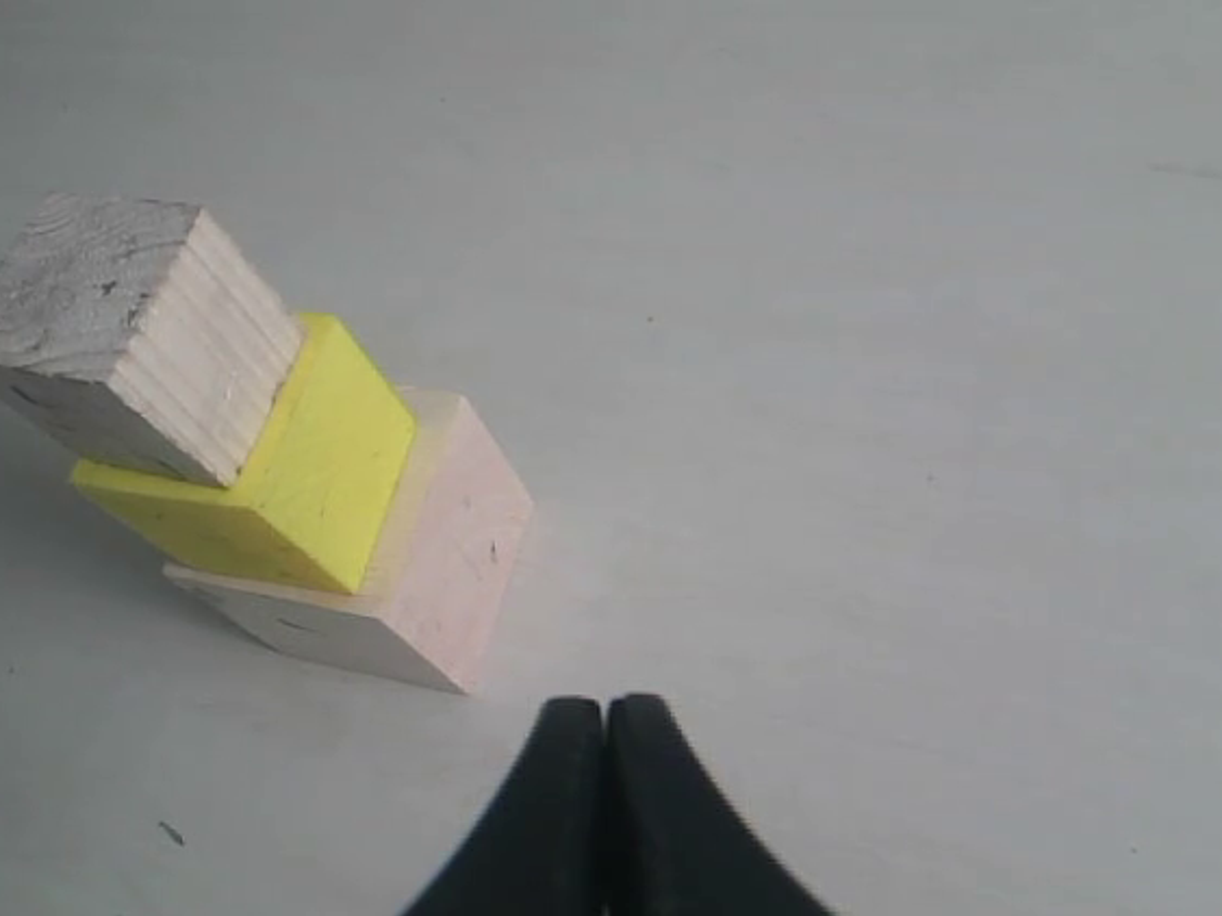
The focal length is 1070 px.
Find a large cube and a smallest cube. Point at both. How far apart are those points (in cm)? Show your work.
Large cube: at (302, 511), depth ≈ 29.0 cm
Smallest cube: at (417, 619), depth ≈ 33.9 cm
Gap in the image plane ≈ 4.3 cm
Depth gap = 33.9 − 29.0 = 4.9 cm
Straight-line distance = √(gap in the image plane² + depth gap²) = √(4.3² + 4.9²) = 6.5 cm
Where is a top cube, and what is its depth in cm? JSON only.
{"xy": [124, 326], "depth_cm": 23.6}
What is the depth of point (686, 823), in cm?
8.8
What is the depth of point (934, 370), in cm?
40.3
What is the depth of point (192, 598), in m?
0.438
